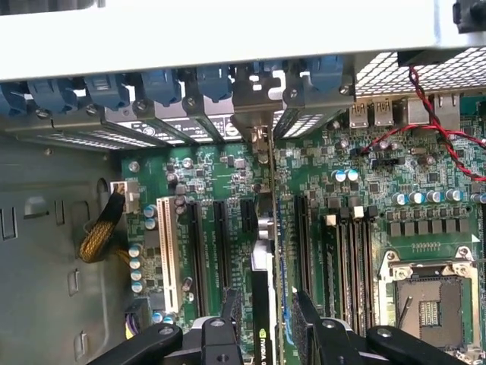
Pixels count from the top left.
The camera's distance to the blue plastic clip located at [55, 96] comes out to 10.7 centimeters.
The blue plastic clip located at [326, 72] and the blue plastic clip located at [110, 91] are 7.8 centimeters apart.
